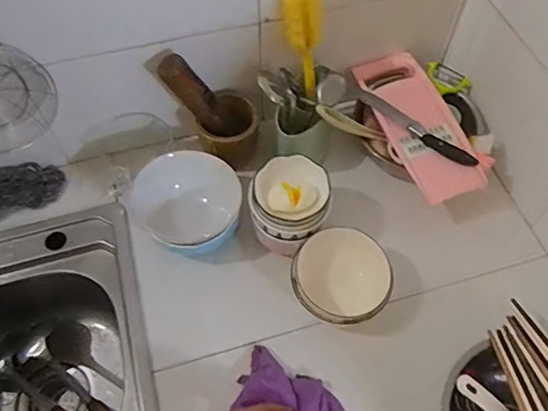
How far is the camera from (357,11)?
0.760m

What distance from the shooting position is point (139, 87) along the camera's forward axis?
0.758 meters

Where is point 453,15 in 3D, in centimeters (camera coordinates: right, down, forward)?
(28.2, -30.0, 78.9)

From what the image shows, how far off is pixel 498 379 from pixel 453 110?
39.4cm

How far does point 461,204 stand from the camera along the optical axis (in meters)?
0.787

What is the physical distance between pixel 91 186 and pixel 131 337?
0.841 ft

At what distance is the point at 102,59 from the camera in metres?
0.697

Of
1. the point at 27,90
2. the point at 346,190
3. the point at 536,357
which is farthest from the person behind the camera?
the point at 346,190

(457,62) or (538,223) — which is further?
(457,62)

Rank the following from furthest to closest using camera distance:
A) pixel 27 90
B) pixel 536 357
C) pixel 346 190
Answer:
1. pixel 346 190
2. pixel 27 90
3. pixel 536 357

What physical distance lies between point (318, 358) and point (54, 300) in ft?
1.550

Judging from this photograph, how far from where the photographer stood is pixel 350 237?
666 mm

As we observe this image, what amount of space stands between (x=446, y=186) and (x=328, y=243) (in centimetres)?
19.1

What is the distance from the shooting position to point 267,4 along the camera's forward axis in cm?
68.4

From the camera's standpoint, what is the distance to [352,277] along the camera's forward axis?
66.6 centimetres

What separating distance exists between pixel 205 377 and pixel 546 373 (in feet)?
1.349

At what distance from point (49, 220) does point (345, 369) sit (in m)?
0.486

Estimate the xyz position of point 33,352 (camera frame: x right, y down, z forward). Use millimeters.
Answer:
(-354, 216, 746)

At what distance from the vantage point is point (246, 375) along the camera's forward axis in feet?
2.117

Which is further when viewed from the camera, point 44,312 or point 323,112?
point 44,312

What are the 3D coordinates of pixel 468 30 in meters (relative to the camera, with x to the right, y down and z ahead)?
(0.308, -0.277, 0.790)

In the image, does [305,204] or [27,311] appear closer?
[305,204]

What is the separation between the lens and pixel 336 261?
26.29 inches
